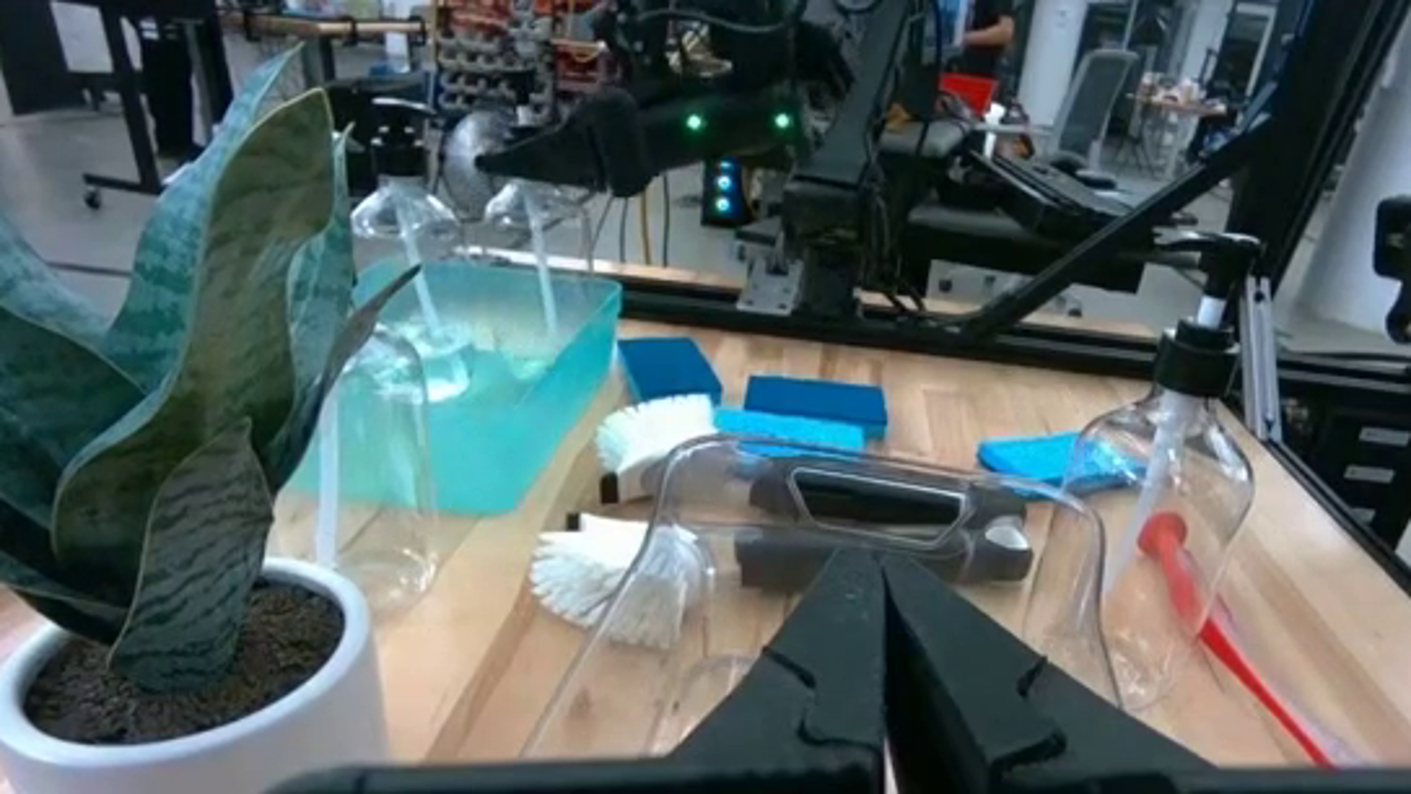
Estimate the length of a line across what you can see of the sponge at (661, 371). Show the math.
Real span ~ 6.5 cm
Edge pixels: (626, 371), (711, 371)
Span in the image = 711 - 626 = 85 px
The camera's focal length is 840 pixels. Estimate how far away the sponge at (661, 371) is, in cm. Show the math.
Depth = focal length * real span / span in the image = 840 * 6.5 / 85 = 64.2 cm
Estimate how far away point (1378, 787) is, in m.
0.04
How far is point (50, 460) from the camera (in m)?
0.21
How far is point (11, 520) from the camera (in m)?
0.21
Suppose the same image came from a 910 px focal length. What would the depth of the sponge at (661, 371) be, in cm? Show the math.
Depth = focal length * real span / span in the image = 910 * 6.5 / 85 = 69.6 cm
